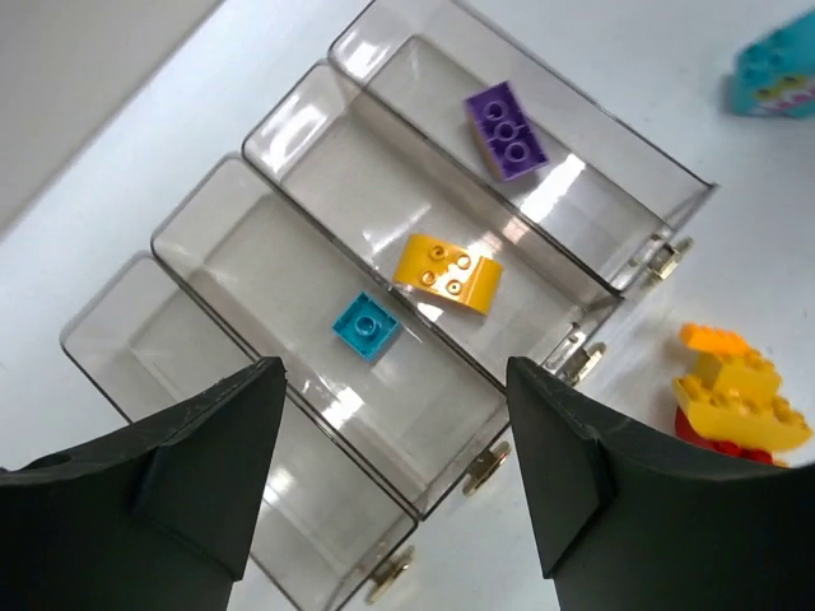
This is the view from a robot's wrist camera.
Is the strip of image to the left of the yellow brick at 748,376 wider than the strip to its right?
Yes.
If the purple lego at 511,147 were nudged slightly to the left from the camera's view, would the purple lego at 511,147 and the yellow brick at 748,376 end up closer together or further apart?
Further apart.
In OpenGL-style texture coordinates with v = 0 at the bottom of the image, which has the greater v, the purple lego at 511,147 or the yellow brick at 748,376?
The purple lego.
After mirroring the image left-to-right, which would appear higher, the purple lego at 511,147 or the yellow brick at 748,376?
The purple lego.
